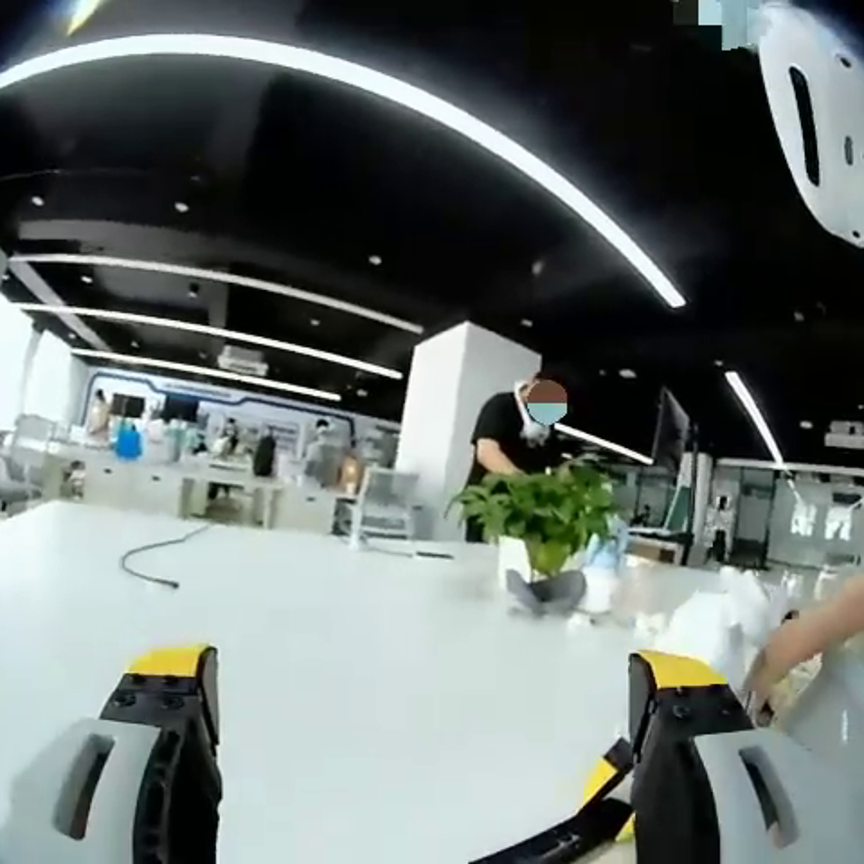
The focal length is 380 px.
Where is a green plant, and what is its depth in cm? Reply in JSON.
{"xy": [560, 508], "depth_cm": 74.3}
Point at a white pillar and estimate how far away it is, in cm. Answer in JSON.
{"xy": [465, 364], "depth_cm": 338.8}
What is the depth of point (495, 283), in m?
2.805
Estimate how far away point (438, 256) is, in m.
2.553
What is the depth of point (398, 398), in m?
5.116
